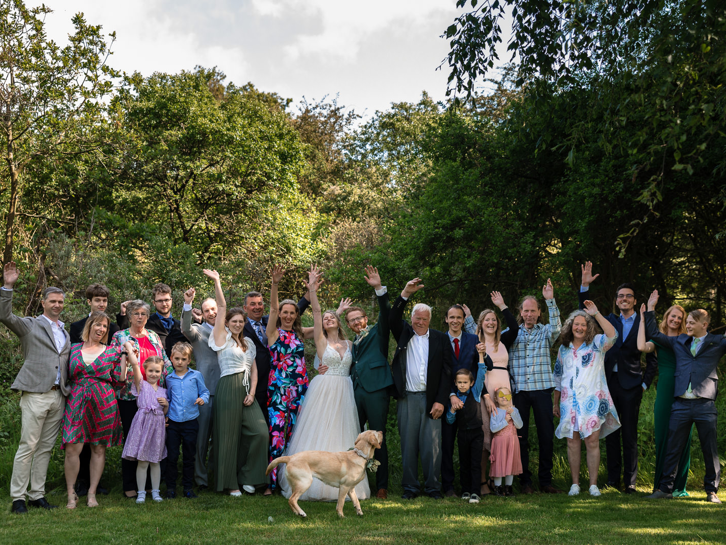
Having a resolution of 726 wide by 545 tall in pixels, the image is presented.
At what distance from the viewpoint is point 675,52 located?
15.8 ft

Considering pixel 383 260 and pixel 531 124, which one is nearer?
pixel 531 124

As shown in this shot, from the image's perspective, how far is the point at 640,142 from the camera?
4591mm

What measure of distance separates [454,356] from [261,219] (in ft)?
44.5

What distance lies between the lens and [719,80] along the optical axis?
5.44m

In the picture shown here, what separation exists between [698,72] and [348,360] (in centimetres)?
416

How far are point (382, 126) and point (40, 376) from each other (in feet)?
70.9

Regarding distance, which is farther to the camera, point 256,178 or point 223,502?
point 256,178

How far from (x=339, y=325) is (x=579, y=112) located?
332 centimetres

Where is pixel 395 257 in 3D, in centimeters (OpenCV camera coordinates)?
(65, -29, 1265)

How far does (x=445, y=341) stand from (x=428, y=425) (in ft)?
2.79

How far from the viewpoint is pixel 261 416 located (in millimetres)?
6554

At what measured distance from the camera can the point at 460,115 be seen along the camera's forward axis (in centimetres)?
1674

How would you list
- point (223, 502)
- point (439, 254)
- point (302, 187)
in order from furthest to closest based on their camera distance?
point (302, 187) > point (439, 254) > point (223, 502)

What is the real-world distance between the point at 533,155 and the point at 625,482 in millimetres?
6951

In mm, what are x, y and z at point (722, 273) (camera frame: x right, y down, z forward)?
(7405, 11, 12975)

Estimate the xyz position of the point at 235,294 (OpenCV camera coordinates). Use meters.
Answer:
(-2.62, 0.45, 13.09)

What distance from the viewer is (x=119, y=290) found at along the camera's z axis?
11.2 m

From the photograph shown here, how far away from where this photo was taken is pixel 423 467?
635 centimetres

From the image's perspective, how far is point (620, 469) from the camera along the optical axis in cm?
670

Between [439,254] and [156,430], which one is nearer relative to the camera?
[156,430]

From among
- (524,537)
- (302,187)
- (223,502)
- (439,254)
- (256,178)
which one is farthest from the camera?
(302,187)

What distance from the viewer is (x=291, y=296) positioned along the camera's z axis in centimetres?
2244
